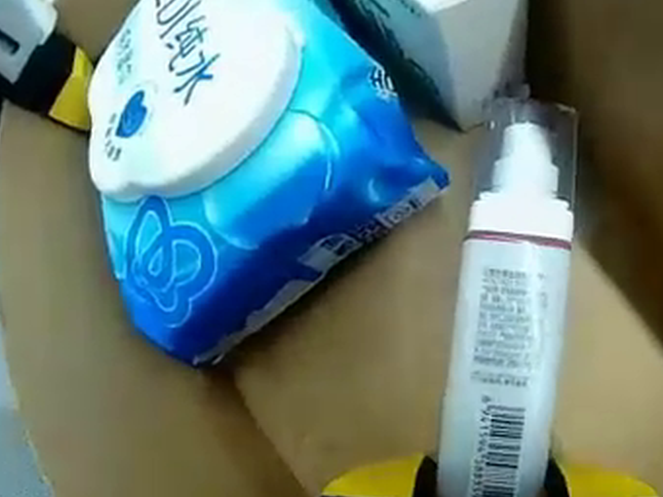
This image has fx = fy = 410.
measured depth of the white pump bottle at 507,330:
3.4 in
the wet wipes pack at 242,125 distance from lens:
3.4 in
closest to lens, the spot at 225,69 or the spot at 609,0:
the spot at 609,0
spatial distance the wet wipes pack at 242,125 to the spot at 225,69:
0.8 in
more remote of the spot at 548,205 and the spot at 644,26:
the spot at 548,205
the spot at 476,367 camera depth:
3.5 in
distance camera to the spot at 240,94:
3.5 in
